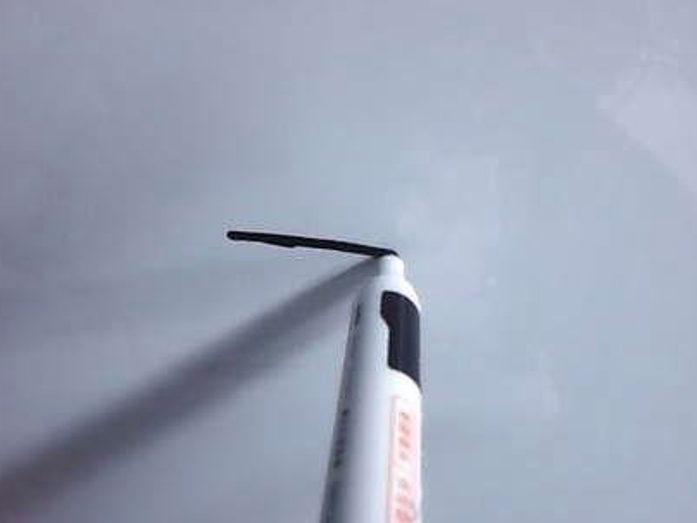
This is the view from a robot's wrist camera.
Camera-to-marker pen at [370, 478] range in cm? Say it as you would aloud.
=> Eleven centimetres
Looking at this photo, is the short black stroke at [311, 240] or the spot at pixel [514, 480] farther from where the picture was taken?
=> The spot at pixel [514, 480]
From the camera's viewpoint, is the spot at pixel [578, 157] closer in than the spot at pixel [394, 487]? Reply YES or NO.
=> NO
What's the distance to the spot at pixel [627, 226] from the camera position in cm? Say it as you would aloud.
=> Nineteen centimetres
